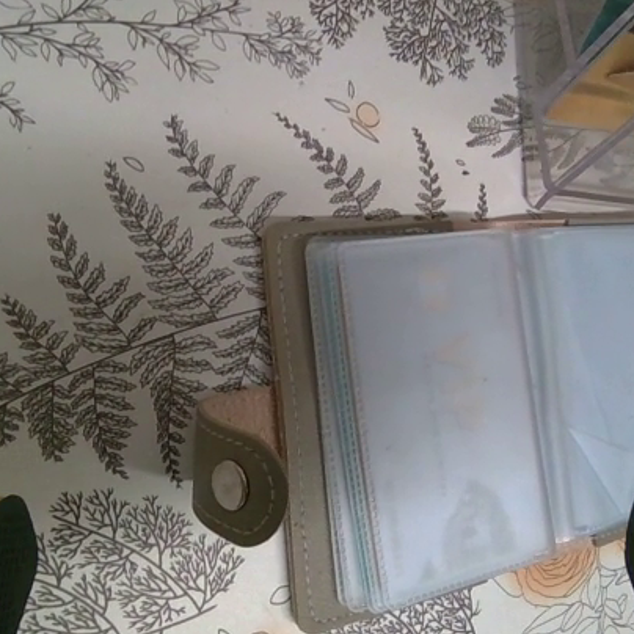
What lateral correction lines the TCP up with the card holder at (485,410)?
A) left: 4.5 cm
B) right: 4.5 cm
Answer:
B
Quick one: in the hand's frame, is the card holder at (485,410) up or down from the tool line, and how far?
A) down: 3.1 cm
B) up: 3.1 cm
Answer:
A
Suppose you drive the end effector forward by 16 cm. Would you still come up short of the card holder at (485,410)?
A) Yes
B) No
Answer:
B
